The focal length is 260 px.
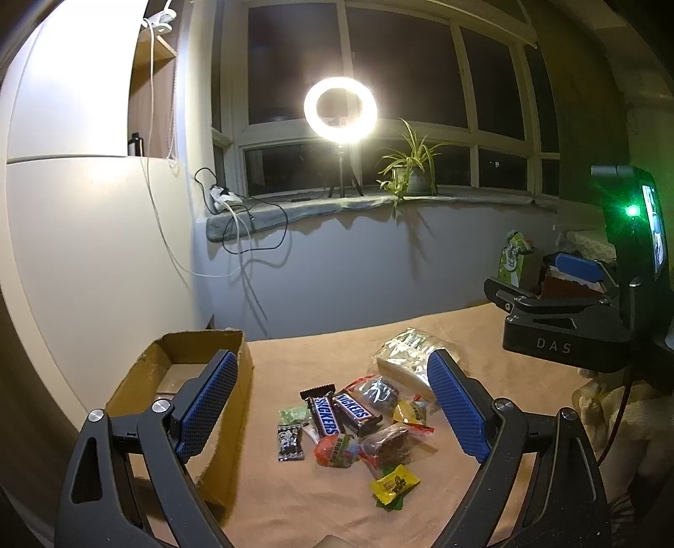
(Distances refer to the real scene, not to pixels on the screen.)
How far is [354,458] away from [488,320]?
0.362 m

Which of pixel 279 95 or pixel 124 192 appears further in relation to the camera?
pixel 279 95

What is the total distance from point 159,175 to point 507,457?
72.7 centimetres

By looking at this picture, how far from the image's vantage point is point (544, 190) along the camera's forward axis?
1.647m

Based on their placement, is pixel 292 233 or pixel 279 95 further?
pixel 279 95

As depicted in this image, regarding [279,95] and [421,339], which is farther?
[279,95]

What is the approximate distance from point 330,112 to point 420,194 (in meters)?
0.763

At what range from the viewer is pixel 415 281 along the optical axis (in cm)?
89.7

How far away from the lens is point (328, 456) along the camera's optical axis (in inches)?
8.38

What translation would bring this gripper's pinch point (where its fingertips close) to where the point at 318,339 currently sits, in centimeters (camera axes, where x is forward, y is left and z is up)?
(30.6, 2.3, -7.0)

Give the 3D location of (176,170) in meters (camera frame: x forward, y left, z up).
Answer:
(0.592, 0.444, 0.308)

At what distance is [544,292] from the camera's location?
761 mm

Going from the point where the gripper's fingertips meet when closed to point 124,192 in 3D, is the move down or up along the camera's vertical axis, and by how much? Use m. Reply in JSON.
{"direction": "up", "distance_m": 0.201}

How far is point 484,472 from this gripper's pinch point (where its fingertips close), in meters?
0.097

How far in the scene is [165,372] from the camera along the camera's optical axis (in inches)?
13.58

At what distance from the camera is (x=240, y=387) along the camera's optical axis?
0.288 metres

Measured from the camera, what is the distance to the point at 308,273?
2.734 feet

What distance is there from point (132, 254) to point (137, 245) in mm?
29

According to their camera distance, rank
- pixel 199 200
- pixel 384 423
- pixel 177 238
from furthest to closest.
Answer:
pixel 199 200, pixel 177 238, pixel 384 423

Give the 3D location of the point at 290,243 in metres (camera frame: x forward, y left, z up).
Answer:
(0.794, 0.132, 0.110)

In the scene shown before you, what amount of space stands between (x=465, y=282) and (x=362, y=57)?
1.516 metres

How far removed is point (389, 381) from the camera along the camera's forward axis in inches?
12.91

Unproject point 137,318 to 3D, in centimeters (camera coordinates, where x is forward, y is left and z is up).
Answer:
(39.1, 37.6, -7.6)

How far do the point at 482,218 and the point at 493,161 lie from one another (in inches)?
46.89

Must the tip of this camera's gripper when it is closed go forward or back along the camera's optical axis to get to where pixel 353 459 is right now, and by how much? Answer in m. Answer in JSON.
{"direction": "forward", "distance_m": 0.085}

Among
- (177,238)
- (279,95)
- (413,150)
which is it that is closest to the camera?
(177,238)

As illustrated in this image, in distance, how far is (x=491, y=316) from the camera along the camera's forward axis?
432 mm
